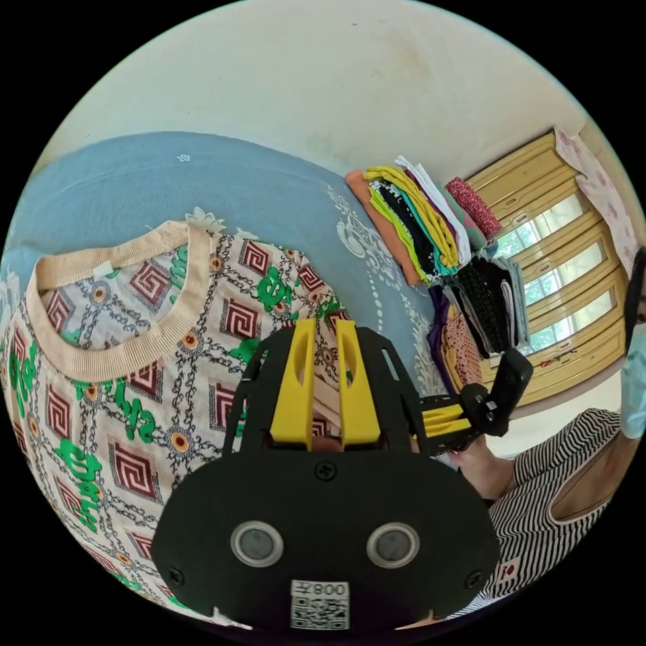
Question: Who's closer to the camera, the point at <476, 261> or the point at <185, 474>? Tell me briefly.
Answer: The point at <185, 474> is closer.

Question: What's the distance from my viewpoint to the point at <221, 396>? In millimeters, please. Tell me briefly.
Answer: Looks like 140 mm.

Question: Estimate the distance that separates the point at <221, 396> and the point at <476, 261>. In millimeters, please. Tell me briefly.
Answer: I'd say 1031 mm.

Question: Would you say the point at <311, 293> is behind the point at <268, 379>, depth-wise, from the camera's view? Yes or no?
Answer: yes

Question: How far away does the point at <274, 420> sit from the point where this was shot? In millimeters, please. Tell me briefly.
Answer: 66 mm, roughly.

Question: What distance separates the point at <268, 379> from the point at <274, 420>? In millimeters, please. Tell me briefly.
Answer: ~20 mm

